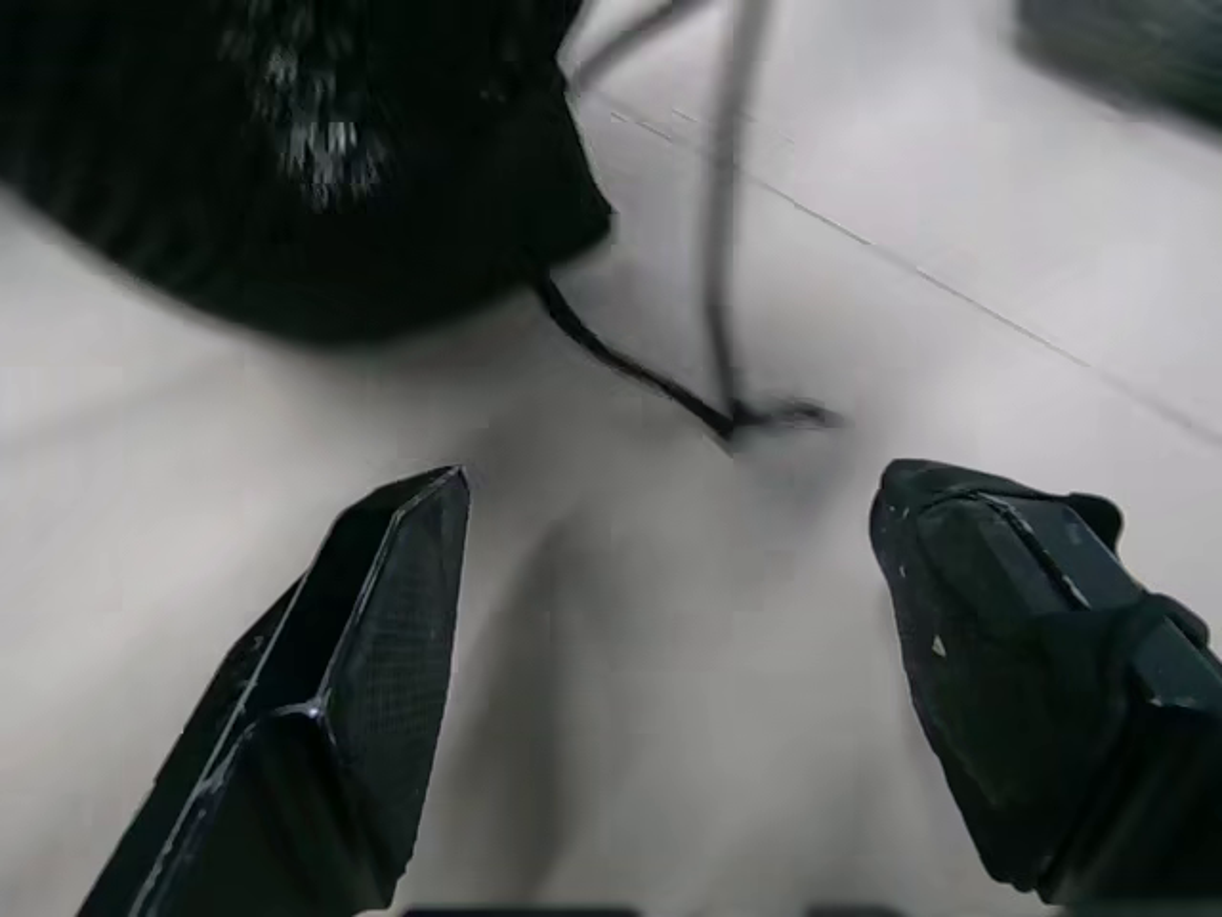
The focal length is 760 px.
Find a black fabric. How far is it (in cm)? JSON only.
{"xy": [1016, 663], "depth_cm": 6.6}
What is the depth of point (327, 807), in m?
0.061
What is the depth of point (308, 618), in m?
0.065
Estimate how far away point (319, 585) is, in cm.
6.8
